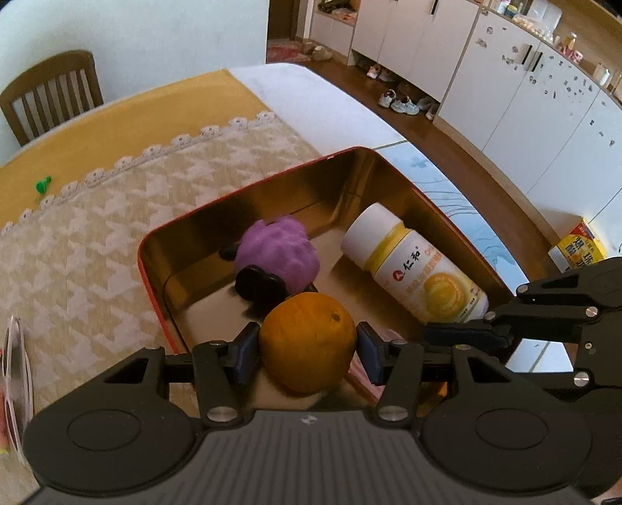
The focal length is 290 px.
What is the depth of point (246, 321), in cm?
19.2
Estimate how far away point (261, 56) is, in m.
1.01
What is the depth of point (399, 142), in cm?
33.0
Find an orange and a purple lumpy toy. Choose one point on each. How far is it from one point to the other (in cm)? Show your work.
Orange: at (307, 339), depth ≈ 12.7 cm
Purple lumpy toy: at (279, 248), depth ≈ 16.4 cm
Gap in the image plane ≈ 4.5 cm
Depth gap = 16.4 - 12.7 = 3.7 cm
Straight-line distance = √(gap in the image plane² + depth gap²) = √(4.5² + 3.7²) = 5.8 cm
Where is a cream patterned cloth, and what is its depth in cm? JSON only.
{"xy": [70, 277], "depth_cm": 18.6}
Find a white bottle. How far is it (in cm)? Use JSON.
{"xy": [400, 260], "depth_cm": 17.6}
